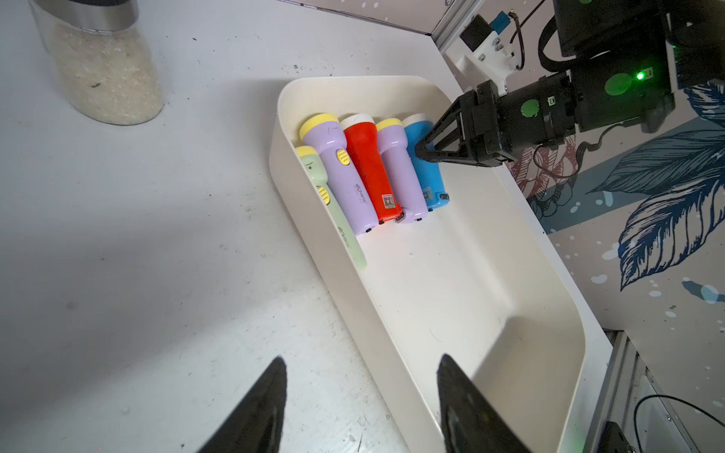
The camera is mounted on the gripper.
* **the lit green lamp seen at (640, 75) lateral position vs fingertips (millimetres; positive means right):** 212
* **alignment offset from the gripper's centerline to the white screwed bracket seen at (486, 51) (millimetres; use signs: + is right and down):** [134, -117]
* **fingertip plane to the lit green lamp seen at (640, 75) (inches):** 6.1
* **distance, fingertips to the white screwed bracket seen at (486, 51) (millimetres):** 312
